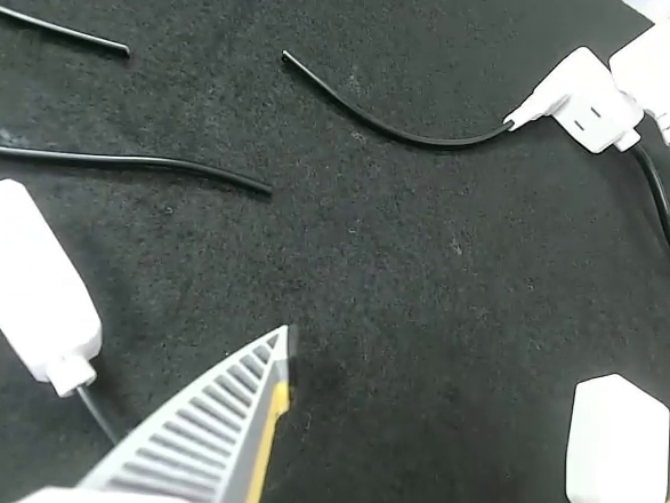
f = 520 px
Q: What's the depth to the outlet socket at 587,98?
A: 26.7 centimetres
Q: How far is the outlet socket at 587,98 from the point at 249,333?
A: 21.1 centimetres
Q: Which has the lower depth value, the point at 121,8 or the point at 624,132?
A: the point at 121,8
